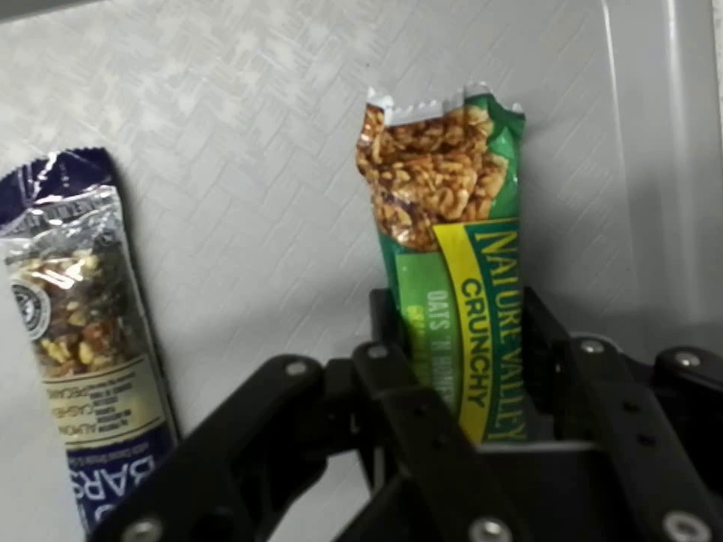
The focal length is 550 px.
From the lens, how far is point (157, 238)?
0.177 metres

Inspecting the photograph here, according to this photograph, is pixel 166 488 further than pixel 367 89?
No

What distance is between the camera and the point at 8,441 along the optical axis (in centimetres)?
19.5

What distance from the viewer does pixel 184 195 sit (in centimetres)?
17.4

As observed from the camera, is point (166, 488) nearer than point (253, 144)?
Yes

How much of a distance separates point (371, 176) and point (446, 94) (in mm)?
40

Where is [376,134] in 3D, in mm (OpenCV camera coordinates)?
(4, -36, 142)

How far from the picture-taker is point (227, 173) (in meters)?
0.172

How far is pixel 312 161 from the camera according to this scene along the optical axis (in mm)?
169

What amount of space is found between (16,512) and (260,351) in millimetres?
113

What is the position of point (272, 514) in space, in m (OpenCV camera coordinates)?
(-0.017, 0.048, 0.108)

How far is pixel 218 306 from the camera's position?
180 millimetres

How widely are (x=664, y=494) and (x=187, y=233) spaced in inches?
5.76

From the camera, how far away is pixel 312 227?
173 millimetres

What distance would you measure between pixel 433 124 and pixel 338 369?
6.6 cm

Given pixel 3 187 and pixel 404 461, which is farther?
pixel 3 187

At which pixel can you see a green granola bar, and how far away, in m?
(442, 189), 0.140 m

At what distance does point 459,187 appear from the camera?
0.140m
